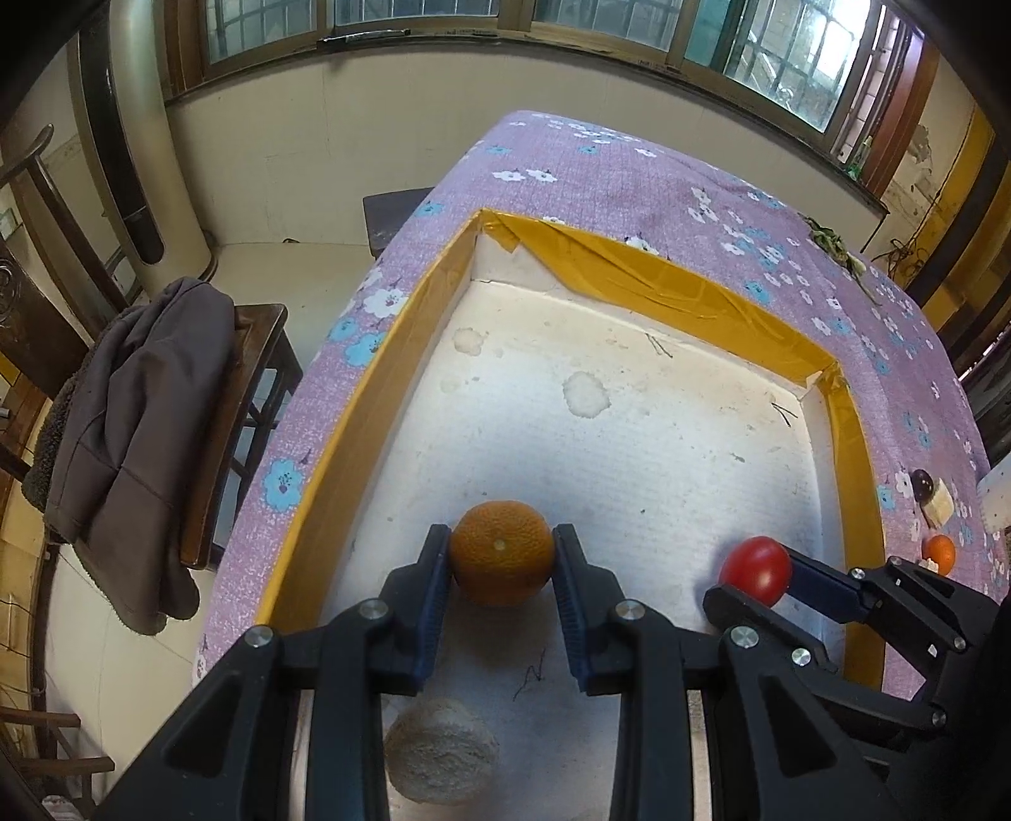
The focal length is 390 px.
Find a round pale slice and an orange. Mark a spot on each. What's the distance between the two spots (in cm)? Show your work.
Round pale slice: pixel (440, 752), depth ≈ 7.2 cm
Orange: pixel (503, 551), depth ≈ 10.0 cm
Difference in the image plane ≈ 5.0 cm
Depth difference = 10.0 − 7.2 = 2.8 cm
Total distance = √(difference in the image plane² + depth difference²) = √(5.0² + 2.8²) = 5.7 cm
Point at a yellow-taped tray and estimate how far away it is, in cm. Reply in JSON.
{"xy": [664, 285], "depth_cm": 17.3}
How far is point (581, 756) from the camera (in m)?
0.097
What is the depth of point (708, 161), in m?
0.823
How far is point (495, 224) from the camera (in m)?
0.164
